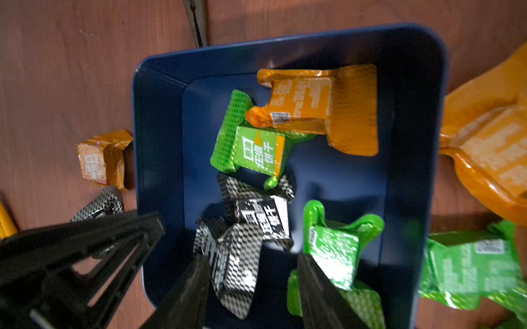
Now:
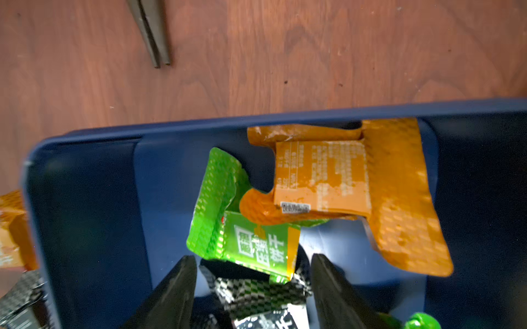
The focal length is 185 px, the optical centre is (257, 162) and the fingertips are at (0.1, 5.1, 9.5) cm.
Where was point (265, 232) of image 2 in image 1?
[261, 140]
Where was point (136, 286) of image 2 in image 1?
[175, 193]
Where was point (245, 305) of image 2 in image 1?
[245, 196]
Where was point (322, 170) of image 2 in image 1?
[300, 94]
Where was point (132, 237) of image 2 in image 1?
[176, 157]
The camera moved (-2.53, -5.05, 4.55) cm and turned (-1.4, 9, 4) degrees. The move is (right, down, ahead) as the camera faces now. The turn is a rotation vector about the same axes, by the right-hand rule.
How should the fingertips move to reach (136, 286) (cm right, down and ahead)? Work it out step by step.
Match in image 1: (175, 193)
Lens distortion: small
Without the rotation = (175, 193) rotated by (1.4, -9, -4) degrees = (140, 198)
Disparity in y = 198 - 286 = -88 px
Pixels from centre = 198 - 162 = 36 px
Depth = (focal length * move down - pixels from centre * move ahead) / disparity = (185 * (-5.05) - 36 * 4.55) / (-88) = (-934.25 - 163.8) / (-88) = -1098.05 / (-88) = 12.5 cm
Right of the camera ~ -8.1 cm
Down from the camera ~ 7.8 cm
From the fingertips = (right, down, depth) - fingertips = (-8.1, 7.8, 12.5) - (0.1, 5.1, 9.5) = (-8.2, 2.7, 3.0) cm
Between the fingers? no
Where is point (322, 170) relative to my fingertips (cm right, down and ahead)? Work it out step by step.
Match in image 1: (300, 94)
Lens distortion: small, but non-square pixels can throw off triangulation
Depth ~ 8.4 cm
Right of the camera = (x - centre x) * depth / focal length = (322 - 257) * 8.4 / 185 = 3.0 cm
Down from the camera = (y - centre y) * depth / focal length = (170 - 162) * 8.4 / 185 = 0.4 cm
From the fingertips = (right, down, depth) - fingertips = (3.0, 0.4, 8.4) - (0.1, 5.1, 9.5) = (2.9, -4.7, -1.1) cm
Between the fingers? no
